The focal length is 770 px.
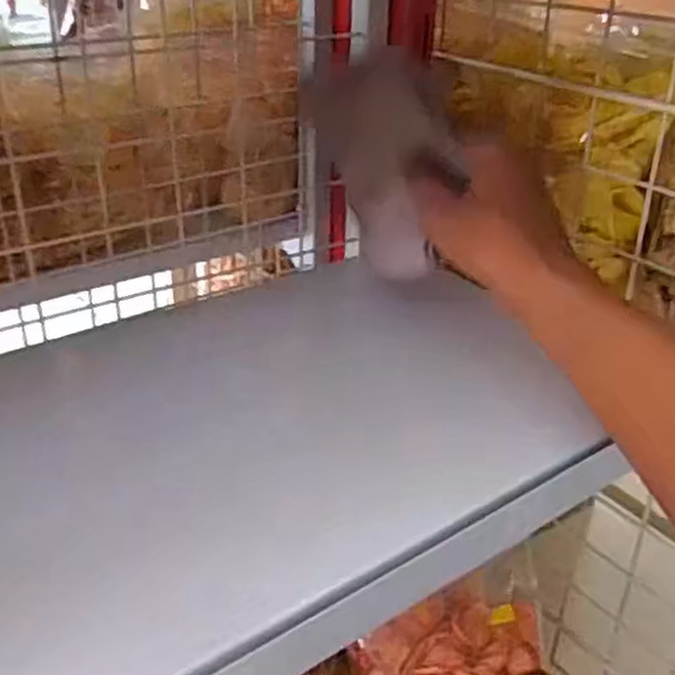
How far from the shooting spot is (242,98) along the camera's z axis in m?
0.616

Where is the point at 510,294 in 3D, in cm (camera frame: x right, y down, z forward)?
(9.6, -2.4, 42.5)

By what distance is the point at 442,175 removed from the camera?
476 millimetres

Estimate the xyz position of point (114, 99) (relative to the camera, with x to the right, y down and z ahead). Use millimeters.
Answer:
(-160, -172, 542)

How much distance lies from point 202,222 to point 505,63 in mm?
274

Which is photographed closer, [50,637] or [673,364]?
[673,364]

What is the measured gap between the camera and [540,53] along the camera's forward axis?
1.803ft

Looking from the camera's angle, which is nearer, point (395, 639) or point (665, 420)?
point (665, 420)

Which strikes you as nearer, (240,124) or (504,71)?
(504,71)

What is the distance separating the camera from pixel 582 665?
68.8 centimetres

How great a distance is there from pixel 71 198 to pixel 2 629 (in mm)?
372

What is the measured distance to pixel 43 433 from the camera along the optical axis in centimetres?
65.4

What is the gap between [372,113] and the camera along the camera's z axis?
0.528 metres

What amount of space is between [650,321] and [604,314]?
0.87 inches

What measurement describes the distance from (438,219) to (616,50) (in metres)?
0.186

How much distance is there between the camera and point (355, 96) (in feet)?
1.727

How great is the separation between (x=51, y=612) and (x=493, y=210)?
1.678 ft

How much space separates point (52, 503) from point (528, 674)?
41.2cm

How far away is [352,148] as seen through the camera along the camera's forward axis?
550 millimetres

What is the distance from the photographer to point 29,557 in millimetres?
663

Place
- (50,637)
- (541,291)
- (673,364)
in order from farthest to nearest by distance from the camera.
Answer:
(50,637) → (541,291) → (673,364)

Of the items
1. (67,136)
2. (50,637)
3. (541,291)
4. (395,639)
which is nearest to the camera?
(541,291)

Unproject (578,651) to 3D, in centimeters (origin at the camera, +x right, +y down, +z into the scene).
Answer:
(21.2, 27.4, 68.7)
